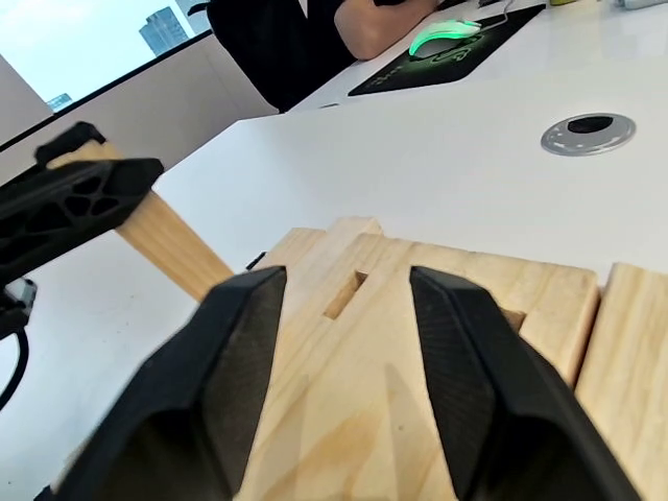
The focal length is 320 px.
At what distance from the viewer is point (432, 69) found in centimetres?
50.6

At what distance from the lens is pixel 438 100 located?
394 millimetres

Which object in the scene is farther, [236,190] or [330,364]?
[236,190]

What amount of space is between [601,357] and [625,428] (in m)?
0.024

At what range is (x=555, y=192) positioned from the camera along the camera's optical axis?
207mm

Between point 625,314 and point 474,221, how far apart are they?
0.372 ft

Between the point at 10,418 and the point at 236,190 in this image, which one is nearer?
the point at 10,418

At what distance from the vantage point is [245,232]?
13.64 inches

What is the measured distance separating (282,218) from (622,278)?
10.98 inches

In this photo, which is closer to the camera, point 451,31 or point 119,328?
point 119,328

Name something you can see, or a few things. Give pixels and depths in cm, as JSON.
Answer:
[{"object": "wooden stick", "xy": [172, 245], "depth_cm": 15.9}]

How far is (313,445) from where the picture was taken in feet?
0.420

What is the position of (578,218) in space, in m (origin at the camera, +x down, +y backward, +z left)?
(-0.028, -0.185, -0.140)

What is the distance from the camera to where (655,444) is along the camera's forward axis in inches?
3.49

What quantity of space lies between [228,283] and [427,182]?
0.236m

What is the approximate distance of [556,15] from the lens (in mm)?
466

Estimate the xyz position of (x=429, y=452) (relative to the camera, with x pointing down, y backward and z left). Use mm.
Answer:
(65, -111, -32)

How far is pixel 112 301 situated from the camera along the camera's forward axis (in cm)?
35.6
